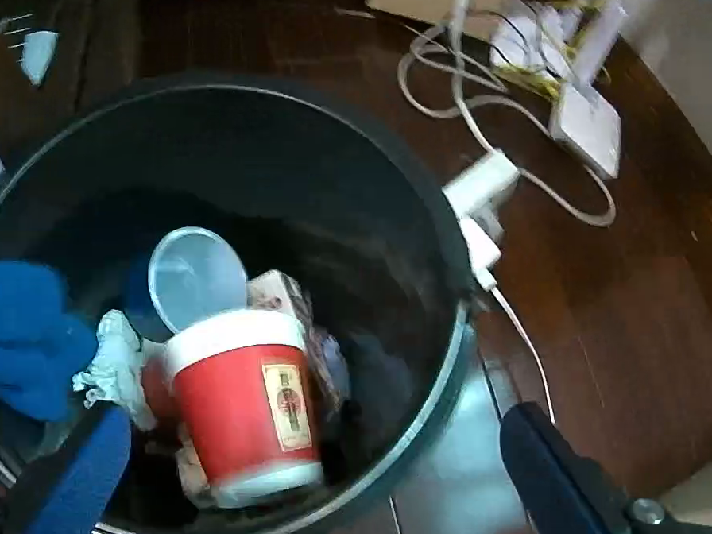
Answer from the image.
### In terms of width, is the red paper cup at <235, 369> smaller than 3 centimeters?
No

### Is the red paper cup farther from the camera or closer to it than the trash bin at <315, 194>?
closer

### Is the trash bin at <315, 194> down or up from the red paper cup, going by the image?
up

